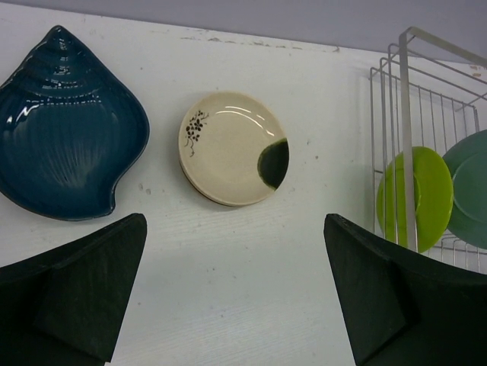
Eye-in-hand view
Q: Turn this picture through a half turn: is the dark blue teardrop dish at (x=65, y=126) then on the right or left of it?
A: Right.
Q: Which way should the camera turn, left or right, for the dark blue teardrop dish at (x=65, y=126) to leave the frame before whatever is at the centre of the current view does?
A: Right.
